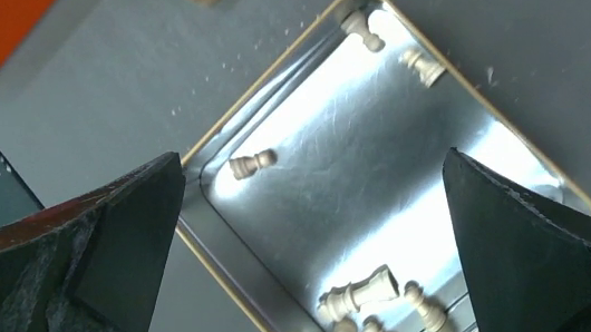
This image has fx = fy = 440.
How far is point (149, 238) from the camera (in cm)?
11.9
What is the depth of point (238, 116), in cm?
28.9
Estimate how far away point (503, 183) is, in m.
0.11
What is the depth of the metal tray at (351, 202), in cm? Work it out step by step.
Actual size ≈ 19.4 cm
Opposite edges: (254, 322), (479, 95)
Apparent size = sqrt((479 - 254)^2 + (322 - 95)^2) = 320 px
Distance from the camera = focal length * actual size / apparent size = 440 * 19.4 / 320 = 26.7 cm
